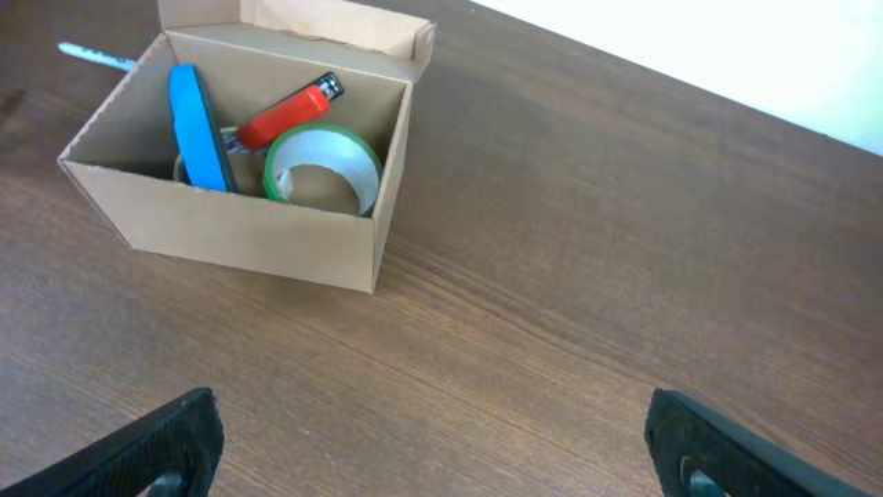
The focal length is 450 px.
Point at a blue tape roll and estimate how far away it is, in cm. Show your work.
Position in the image: (200, 142)
Opposite edges: (177, 138), (215, 125)
Apparent span = sqrt((215 - 177)^2 + (138 - 125)^2) = 40 px
True span: about 2.7 cm
Depth = focal length * true span / apparent span = 450 * 2.7 / 40 = 30.4 cm
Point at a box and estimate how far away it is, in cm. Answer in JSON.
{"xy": [262, 43], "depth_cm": 35.8}
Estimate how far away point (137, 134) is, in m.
0.320
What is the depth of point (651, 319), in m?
0.384
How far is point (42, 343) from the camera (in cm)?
30.3
